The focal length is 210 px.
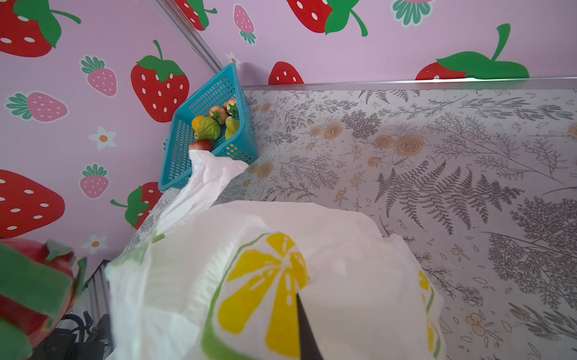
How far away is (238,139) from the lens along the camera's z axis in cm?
44.4

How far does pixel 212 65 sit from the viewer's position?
0.76 metres

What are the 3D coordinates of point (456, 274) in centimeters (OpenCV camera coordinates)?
(19.1, 10.0, 24.5)

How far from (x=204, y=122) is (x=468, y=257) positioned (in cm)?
64.6

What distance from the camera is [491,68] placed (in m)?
0.34

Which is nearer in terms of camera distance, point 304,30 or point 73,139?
point 304,30

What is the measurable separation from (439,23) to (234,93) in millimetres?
553

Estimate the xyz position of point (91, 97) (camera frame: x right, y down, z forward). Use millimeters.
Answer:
(-545, -214, 556)

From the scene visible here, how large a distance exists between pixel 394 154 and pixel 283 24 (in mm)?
378

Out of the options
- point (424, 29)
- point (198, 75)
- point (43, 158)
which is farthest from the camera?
point (198, 75)

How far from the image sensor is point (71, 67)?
0.52 metres

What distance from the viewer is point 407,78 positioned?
16.74 inches

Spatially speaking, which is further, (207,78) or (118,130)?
(207,78)

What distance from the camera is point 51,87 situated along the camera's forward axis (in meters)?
0.50

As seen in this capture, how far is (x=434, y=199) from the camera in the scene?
0.29m

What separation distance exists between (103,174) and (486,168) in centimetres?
88.4

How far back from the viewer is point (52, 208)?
1.813ft

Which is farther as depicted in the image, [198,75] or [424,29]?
[198,75]

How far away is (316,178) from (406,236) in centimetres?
17.4

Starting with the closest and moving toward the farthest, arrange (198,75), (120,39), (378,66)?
(378,66) → (120,39) → (198,75)

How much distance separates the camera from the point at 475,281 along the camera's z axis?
23.5 cm

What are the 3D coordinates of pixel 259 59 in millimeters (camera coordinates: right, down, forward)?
(-89, -343, 629)

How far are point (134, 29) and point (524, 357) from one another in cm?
95.0
